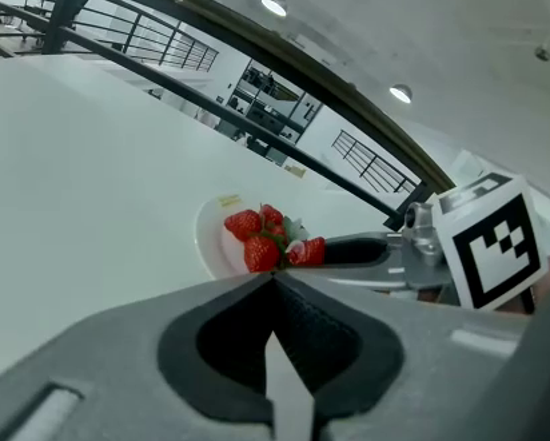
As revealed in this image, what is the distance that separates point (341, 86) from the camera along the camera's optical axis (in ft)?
1.39

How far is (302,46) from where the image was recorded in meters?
4.72

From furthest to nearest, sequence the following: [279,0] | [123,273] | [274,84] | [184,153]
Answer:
[274,84], [279,0], [184,153], [123,273]

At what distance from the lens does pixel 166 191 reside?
0.21 m

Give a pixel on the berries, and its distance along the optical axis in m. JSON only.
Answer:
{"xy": [254, 227], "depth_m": 0.200}

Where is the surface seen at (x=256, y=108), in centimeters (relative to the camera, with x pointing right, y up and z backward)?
(-72.6, 441.0, -717.9)

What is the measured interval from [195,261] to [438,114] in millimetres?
6400

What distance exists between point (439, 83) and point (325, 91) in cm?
544.7

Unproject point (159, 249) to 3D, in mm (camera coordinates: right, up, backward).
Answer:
(-97, -27, -160)

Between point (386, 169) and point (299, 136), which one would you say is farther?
point (299, 136)

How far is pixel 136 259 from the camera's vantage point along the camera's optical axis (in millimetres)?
142

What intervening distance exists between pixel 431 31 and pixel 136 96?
4.81 meters

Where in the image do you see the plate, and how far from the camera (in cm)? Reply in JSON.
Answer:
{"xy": [214, 233], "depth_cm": 19.7}

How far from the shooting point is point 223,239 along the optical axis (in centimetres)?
19.7

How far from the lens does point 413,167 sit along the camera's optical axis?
57.8cm

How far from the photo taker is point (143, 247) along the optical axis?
15.1 centimetres

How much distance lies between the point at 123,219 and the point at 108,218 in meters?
0.01

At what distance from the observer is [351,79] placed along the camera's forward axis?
5913 mm

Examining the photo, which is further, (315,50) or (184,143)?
(315,50)
